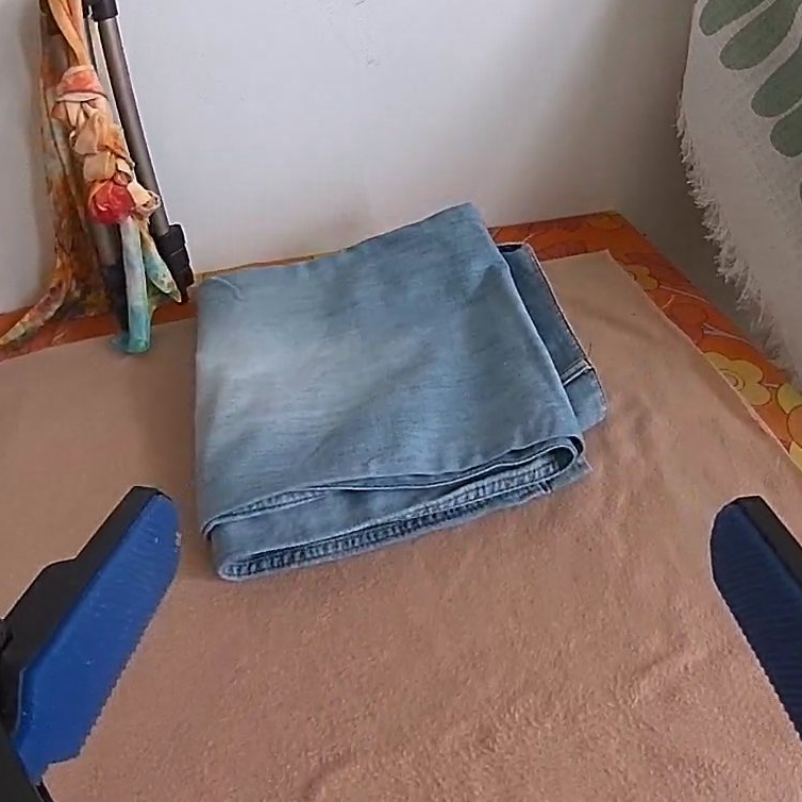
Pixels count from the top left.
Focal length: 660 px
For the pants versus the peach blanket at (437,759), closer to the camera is the peach blanket.
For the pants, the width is 26.0 cm.
